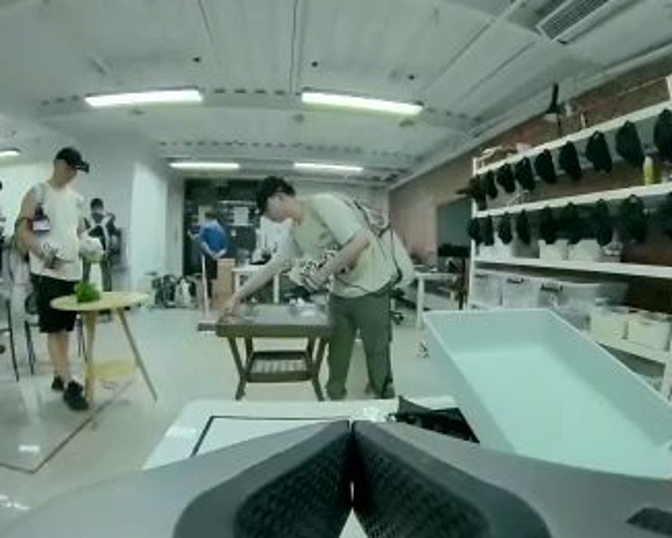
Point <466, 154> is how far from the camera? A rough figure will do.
About 14 ft
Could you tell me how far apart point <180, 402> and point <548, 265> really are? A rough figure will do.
About 10 ft
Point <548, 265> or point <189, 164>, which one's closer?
Point <548, 265>
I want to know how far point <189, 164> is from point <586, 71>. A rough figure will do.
About 19 ft
